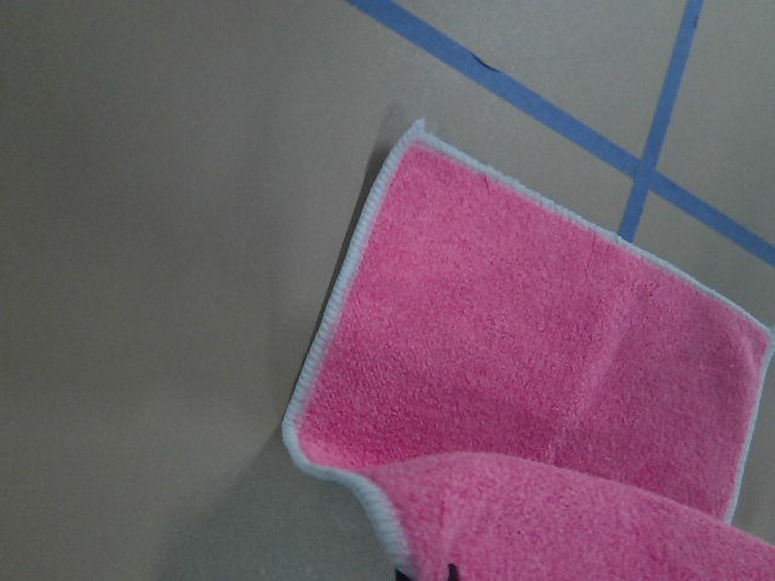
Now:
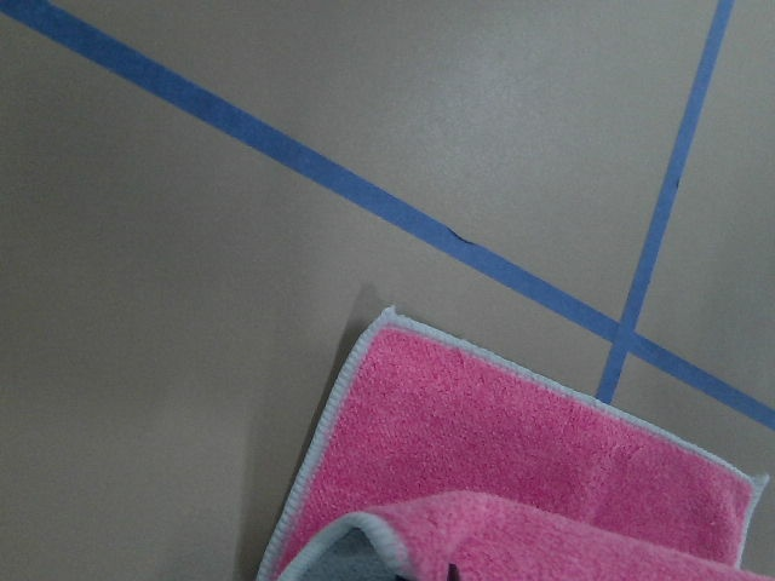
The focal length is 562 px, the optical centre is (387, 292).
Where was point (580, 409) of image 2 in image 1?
[602, 243]
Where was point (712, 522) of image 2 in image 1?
[731, 364]
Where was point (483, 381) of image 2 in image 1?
[509, 209]
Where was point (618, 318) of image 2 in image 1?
[639, 156]
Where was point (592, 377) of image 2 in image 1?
[614, 213]
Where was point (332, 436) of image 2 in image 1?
[366, 250]
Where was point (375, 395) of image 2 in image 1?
[405, 214]
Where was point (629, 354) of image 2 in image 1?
[650, 192]
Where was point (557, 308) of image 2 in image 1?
[580, 141]
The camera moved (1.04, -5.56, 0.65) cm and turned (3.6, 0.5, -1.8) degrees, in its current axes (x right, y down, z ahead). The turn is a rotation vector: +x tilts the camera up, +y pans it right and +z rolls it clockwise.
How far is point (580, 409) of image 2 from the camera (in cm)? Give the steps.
Same point in image 1: (602, 243)
Lens distortion: small
With the camera's turn undone = (602, 243) rotated by (-3.6, -0.5, 1.8) degrees = (597, 285)
Disparity in y = 285 - 409 = -124 px
Pixels from centre = 285 - 292 = -7 px
Depth = (focal length * move down - pixels from centre * move ahead) / disparity = (562 * (-5.56) - (-7) * 0.65) / (-124) = (-3124.72 - (-4.55)) / (-124) = -3120.17 / (-124) = 25.2 cm
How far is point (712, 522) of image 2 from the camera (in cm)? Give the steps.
Same point in image 1: (731, 364)
Lens distortion: small
With the camera's turn undone = (731, 364) rotated by (-3.6, -0.5, 1.8) degrees = (725, 411)
Disparity in y = 411 - 522 = -111 px
Pixels from centre = 411 - 292 = 119 px
Depth = (focal length * move down - pixels from centre * move ahead) / disparity = (562 * (-5.56) - 119 * 0.65) / (-111) = (-3124.72 - 77.35) / (-111) = -3202.07 / (-111) = 28.8 cm
